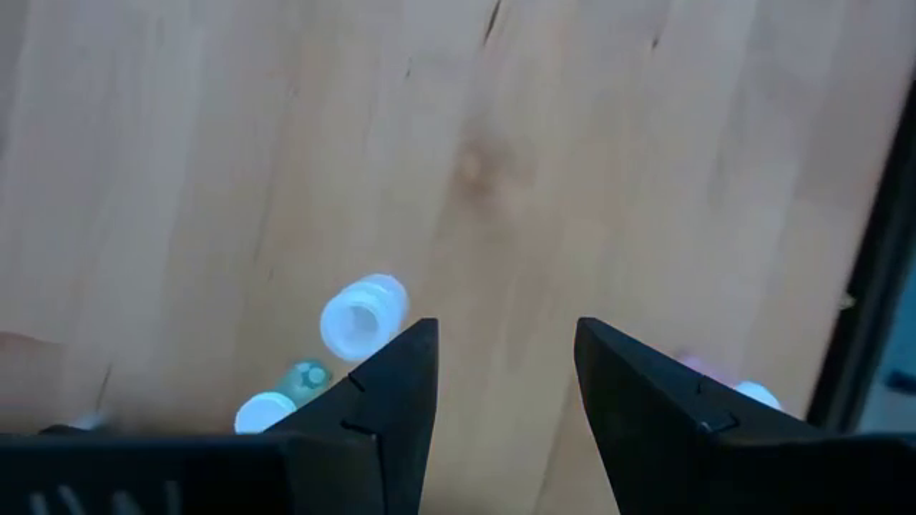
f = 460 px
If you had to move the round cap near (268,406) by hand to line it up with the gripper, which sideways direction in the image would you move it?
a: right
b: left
a
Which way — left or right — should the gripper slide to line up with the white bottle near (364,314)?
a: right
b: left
b
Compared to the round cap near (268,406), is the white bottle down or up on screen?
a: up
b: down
a
